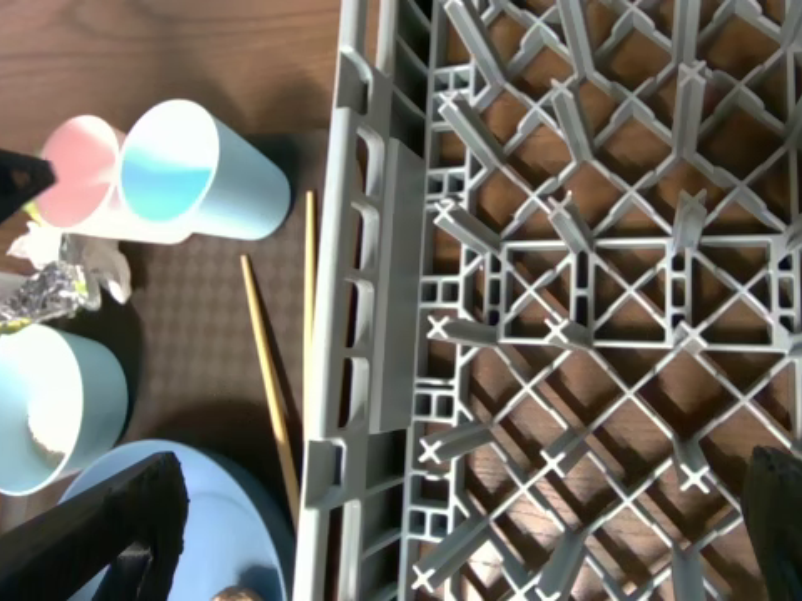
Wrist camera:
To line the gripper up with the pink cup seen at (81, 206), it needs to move 25.0 cm to the left.
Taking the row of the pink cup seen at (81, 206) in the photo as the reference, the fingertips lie below it.
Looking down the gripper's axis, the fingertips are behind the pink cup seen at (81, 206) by 26.4 cm.
